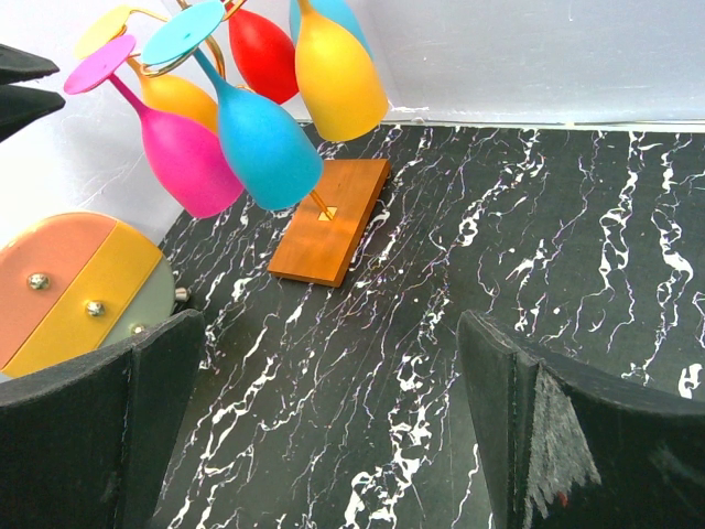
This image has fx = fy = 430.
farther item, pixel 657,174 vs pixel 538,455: pixel 657,174
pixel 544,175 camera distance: 54.0 cm
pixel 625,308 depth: 42.0 cm
